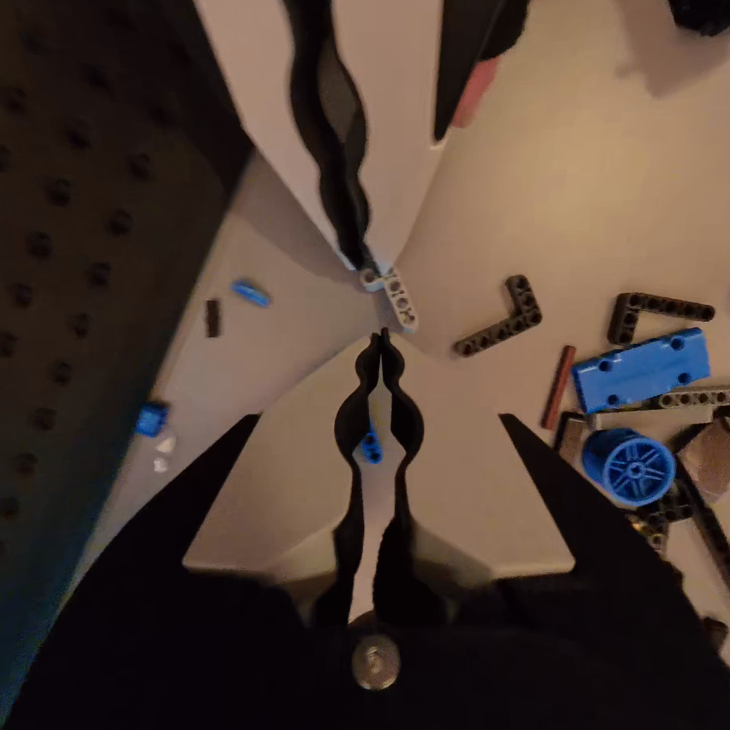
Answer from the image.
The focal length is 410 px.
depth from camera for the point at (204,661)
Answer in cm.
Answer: 4.9 cm.
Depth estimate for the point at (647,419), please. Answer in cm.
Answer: 18.0 cm.
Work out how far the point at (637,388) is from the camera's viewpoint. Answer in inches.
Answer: 7.0 in.
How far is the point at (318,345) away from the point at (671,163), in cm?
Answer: 16.8 cm.
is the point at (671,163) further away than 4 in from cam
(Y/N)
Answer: Y.
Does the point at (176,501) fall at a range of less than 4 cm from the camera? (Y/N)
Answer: N.
